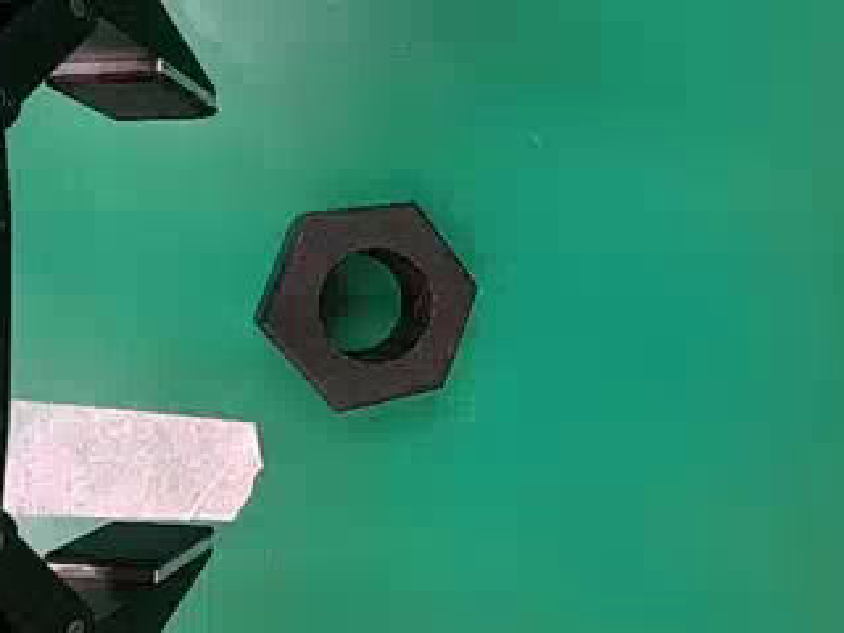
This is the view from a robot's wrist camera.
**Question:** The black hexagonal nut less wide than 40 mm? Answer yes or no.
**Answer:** no

